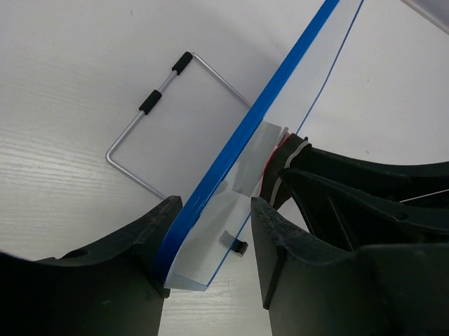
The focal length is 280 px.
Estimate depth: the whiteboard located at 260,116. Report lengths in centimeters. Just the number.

10.6

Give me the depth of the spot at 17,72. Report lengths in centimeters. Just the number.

23.1

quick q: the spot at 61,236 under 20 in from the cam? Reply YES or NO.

YES

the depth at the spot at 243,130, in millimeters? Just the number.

103

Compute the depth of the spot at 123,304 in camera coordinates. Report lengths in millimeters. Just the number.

68

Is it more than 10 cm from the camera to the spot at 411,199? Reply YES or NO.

YES

